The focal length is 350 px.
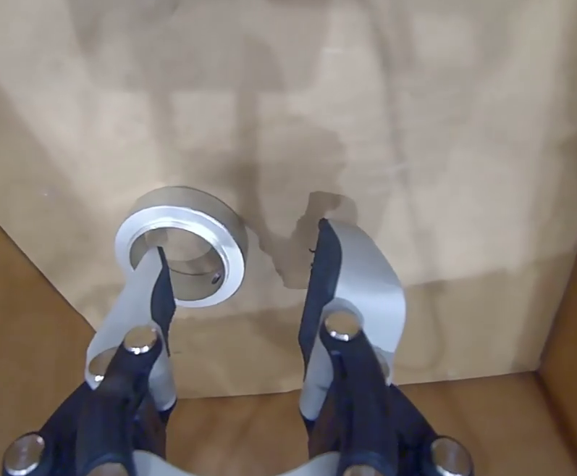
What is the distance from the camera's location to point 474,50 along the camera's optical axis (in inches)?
3.72

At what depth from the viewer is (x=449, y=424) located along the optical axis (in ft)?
0.56

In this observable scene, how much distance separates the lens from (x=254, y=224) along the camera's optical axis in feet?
0.42

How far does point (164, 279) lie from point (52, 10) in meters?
0.08

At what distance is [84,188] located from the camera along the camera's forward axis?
0.12 metres

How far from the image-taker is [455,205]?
0.401 ft

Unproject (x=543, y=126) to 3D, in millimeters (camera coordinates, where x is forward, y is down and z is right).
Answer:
(106, -33, 74)

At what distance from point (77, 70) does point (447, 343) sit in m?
0.18

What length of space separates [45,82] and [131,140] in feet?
0.10

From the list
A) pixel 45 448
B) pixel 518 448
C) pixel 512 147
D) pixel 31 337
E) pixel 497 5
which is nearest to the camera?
pixel 45 448

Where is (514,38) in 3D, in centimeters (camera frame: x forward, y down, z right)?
(9.3, -5.1, 5.8)

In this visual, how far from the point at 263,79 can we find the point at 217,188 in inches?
1.54

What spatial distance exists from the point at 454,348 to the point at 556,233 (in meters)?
0.07

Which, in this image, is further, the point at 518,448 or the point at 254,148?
the point at 518,448

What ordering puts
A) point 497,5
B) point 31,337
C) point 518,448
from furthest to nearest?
point 518,448 > point 31,337 > point 497,5

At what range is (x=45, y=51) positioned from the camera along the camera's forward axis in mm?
93

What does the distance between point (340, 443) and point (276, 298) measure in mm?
88

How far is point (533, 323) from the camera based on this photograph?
15.8 centimetres

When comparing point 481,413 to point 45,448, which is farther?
point 481,413

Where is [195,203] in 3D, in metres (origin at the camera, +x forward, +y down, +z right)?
(0.115, -0.012, -0.033)

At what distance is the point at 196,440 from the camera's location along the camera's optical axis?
19.0 cm

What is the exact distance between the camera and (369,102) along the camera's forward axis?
103 mm

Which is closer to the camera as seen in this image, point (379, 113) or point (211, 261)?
point (379, 113)
